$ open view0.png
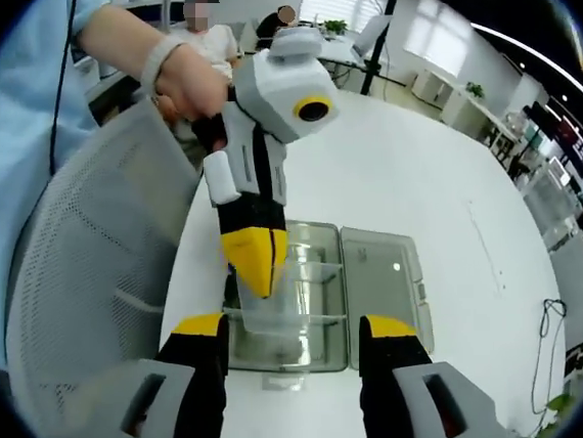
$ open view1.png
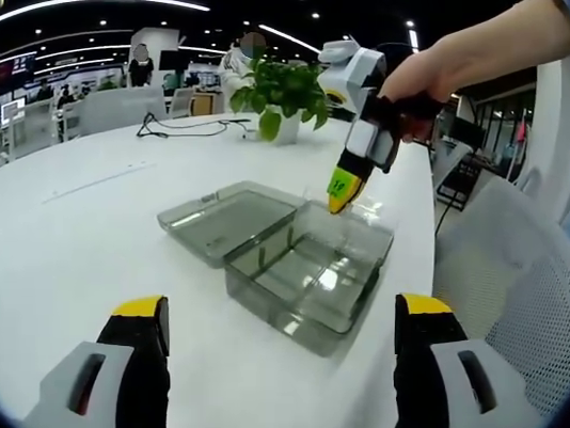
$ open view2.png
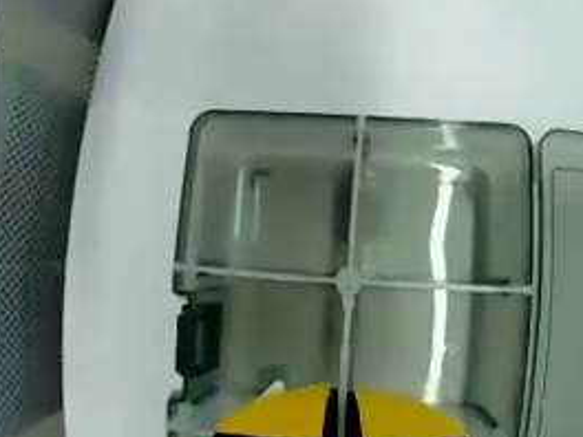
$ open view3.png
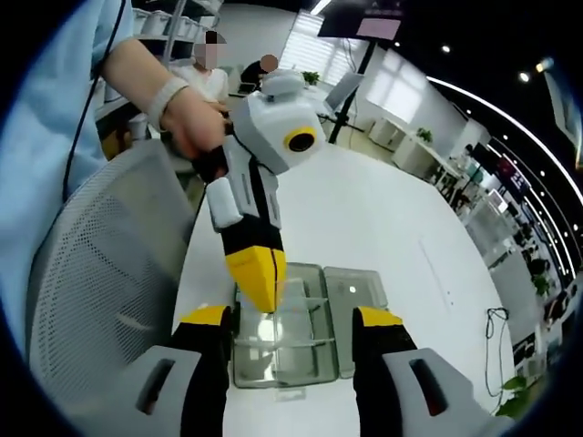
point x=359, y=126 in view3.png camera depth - 4251 mm.
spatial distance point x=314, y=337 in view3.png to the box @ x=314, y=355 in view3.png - 27 mm.
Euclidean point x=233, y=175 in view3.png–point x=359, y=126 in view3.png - 5087 mm.
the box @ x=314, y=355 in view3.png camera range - 213 mm.
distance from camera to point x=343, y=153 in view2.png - 193 mm.
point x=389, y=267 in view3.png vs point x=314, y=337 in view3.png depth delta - 140 mm.
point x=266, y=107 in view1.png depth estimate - 624 mm.
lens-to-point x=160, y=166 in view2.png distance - 207 mm.
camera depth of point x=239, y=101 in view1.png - 613 mm.
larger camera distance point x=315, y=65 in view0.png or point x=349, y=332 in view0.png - Point x=349, y=332 in view0.png.
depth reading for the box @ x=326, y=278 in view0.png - 241 mm.
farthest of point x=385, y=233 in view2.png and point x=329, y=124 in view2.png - Point x=385, y=233 in view2.png.
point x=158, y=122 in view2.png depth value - 210 mm.
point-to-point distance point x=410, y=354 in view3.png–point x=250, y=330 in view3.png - 213 mm.
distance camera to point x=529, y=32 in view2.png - 186 mm.
